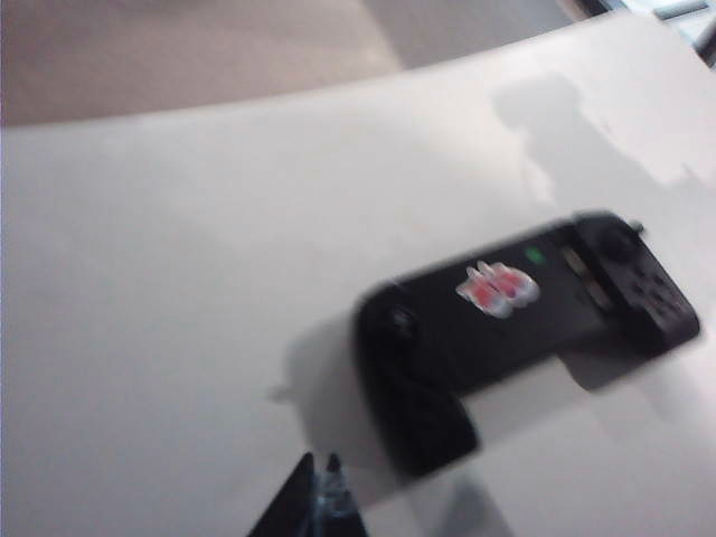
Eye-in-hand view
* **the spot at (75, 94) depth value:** 125.1cm
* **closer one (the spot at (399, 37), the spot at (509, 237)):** the spot at (509, 237)
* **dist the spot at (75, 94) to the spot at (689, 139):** 131.8cm
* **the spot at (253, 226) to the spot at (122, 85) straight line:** 115.8cm
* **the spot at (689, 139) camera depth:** 45.6cm
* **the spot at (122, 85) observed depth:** 128.3cm
